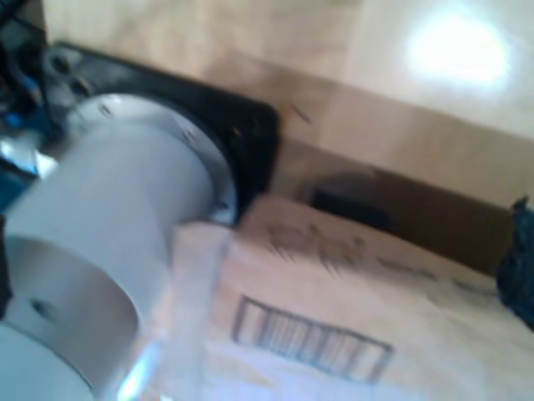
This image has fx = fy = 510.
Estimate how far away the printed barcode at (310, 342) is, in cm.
24.4
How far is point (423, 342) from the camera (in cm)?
23.2
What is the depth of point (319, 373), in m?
0.265
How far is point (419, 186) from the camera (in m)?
0.300
